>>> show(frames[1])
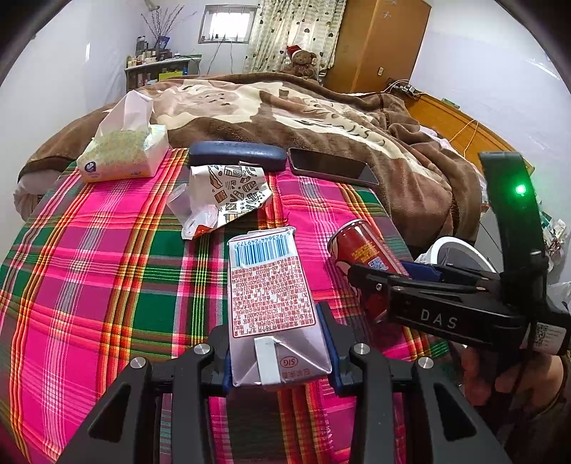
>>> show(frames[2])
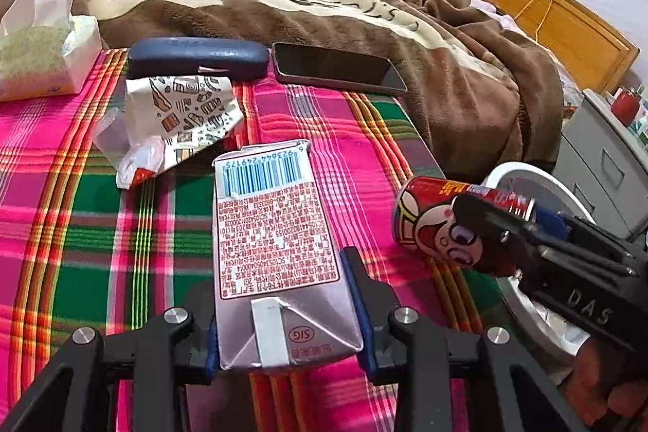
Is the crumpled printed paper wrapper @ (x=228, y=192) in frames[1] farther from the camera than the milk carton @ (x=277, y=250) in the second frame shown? Yes
